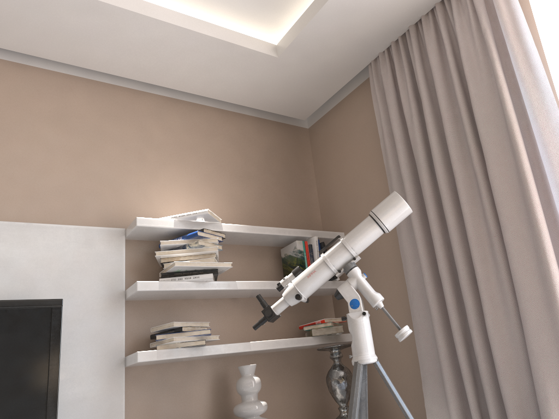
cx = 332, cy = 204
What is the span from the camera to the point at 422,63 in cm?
263

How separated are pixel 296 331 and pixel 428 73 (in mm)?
1719

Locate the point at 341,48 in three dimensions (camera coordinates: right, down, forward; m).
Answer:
(0.05, -0.92, 2.83)

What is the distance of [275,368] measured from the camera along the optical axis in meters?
2.81

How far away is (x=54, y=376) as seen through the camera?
200cm

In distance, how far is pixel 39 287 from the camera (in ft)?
7.25

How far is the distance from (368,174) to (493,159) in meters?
1.05

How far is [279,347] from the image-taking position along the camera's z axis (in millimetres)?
2618

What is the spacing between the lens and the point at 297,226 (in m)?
3.28

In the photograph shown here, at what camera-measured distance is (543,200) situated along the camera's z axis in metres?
2.01

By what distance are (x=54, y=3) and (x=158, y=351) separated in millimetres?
1688

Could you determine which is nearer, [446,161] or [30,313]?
[30,313]

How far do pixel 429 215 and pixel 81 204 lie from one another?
5.88ft

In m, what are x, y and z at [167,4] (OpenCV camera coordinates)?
(-0.88, -1.07, 2.56)

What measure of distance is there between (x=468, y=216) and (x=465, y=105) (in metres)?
0.56

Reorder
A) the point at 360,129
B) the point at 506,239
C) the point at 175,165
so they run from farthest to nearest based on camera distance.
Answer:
1. the point at 360,129
2. the point at 175,165
3. the point at 506,239

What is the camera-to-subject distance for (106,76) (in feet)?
9.29

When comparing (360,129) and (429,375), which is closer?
(429,375)

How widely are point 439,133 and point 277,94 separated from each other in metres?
1.22

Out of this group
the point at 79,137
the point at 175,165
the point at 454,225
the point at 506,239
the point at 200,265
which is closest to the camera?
the point at 506,239

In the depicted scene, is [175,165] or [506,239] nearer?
[506,239]

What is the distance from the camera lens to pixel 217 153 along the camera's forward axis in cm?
310

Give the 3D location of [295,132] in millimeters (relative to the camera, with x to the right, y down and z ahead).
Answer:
(-273, -540, 3578)
